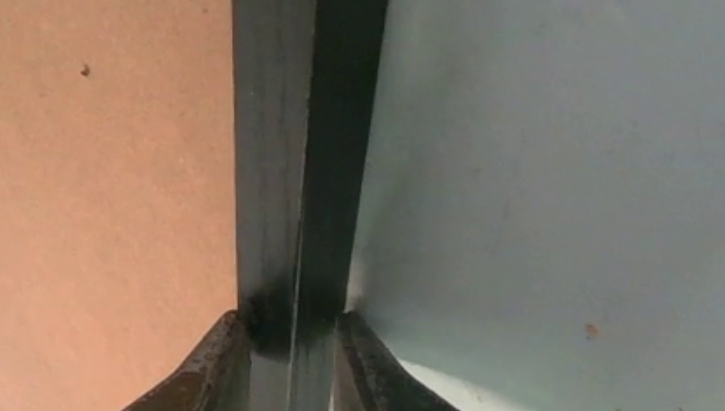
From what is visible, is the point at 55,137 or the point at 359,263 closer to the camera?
the point at 359,263

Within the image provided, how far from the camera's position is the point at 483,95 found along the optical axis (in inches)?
3.91

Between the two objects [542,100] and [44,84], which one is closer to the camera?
[542,100]

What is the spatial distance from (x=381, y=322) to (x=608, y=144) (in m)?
0.063

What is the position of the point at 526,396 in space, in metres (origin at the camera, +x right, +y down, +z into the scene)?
(0.026, 0.031, 0.124)

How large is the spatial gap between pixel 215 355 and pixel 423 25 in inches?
2.21

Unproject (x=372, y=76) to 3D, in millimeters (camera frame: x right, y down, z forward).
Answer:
(1, -18, 107)

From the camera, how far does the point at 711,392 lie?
0.326 feet

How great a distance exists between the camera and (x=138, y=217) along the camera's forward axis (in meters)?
0.175

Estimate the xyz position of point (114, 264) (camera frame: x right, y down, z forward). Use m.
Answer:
(-0.068, 0.016, 0.200)

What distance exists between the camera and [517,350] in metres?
0.120

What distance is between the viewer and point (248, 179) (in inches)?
5.01

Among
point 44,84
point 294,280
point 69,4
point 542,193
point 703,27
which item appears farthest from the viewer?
point 44,84

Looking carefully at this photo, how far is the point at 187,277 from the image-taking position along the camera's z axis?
17.2 cm

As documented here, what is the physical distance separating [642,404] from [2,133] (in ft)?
0.593

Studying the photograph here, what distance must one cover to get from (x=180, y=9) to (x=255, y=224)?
0.038 meters

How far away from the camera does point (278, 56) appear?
4.21 inches

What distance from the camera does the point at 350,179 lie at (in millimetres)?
119

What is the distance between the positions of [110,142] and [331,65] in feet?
0.264

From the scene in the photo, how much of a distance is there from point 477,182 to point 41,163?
0.138 m

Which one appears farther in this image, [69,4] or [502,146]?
[69,4]

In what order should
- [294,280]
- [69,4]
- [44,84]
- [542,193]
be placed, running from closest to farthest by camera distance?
[542,193] → [294,280] → [69,4] → [44,84]

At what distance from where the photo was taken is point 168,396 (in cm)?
9.5
